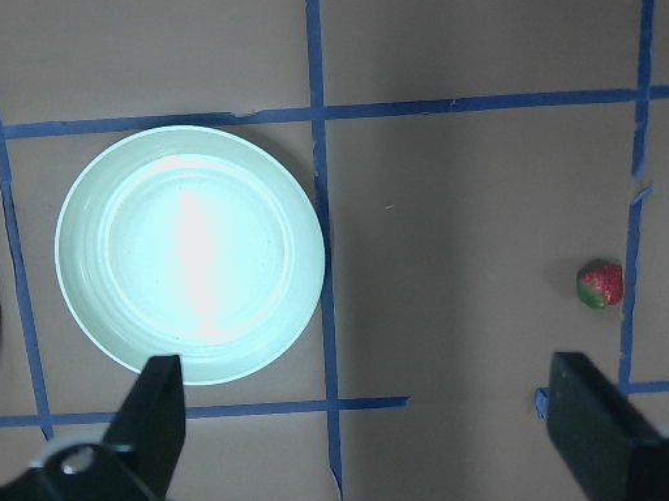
- Is the plate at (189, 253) to the gripper's left or to its right?
- left
- How far ahead of the fingertips, along the approach axis, is the plate? (Unit: cm) A rough figure will do.
- 30 centimetres
